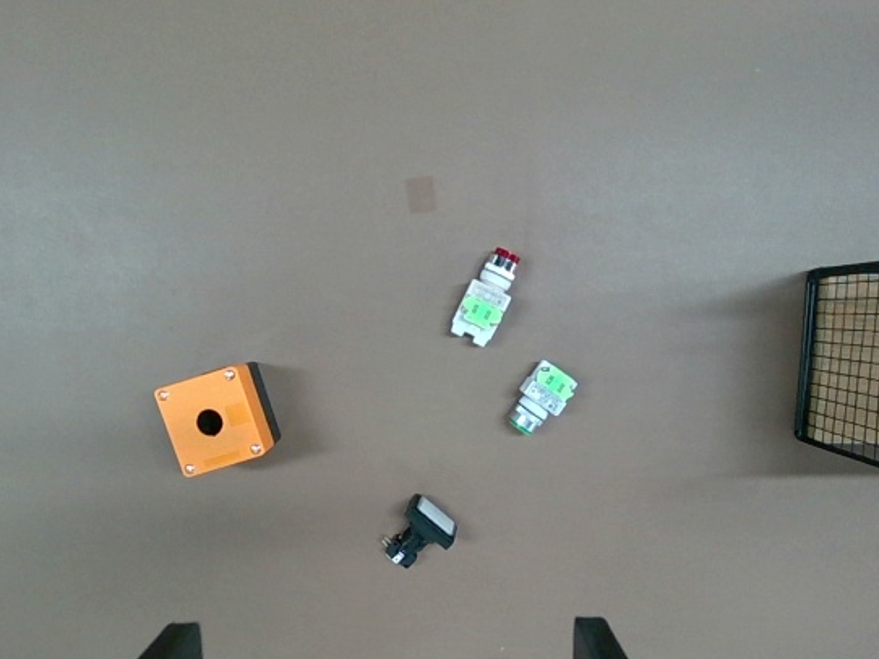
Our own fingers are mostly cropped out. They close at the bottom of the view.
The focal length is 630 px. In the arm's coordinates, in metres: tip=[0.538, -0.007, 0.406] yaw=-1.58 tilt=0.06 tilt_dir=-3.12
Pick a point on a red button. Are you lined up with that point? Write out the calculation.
Red button: pixel (482, 302)
Spot straight below the gripper: (419, 399)
Error right in the image ~ 0.056 m
Error up in the image ~ 0.086 m
Image right, in the arm's axes = (cos(yaw), sin(yaw)) = (cos(-1.58), sin(-1.58)) = (-0.009, -1.000)
Image up, in the arm's axes = (-sin(yaw), cos(yaw)) = (1.000, -0.009)
Move = error right * image right + error up * image up = 0.056 * (-0.009, -1.000) + 0.086 * (1.000, -0.009) = (0.085, -0.057) m
New position = tip + move = (0.538, -0.007) + (0.085, -0.057) = (0.623, -0.064) m
Distance to move = sqrt(0.085**2 + (-0.057)**2) = 0.102 m
Lined up (within 0.02 m)? 0.102 >= 0.02, so no
